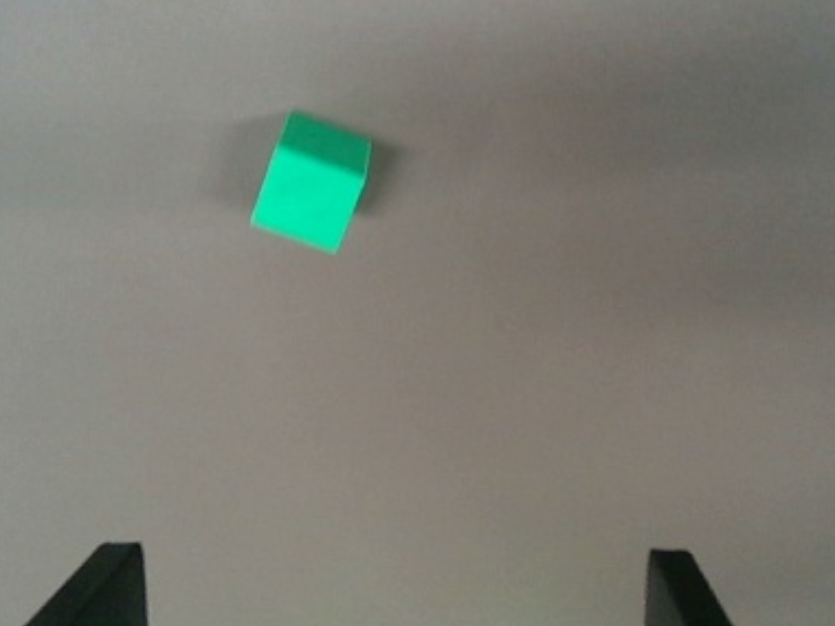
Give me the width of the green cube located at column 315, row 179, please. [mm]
35 millimeters
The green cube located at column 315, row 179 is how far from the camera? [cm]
31.8 centimeters
